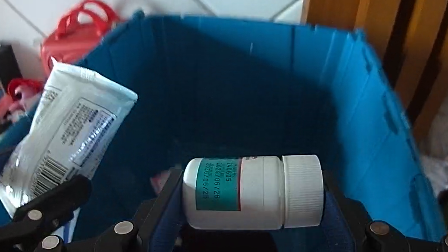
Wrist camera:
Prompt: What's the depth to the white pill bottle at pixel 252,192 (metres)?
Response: 0.100 metres.

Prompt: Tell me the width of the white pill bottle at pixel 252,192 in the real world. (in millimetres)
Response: 31 millimetres.

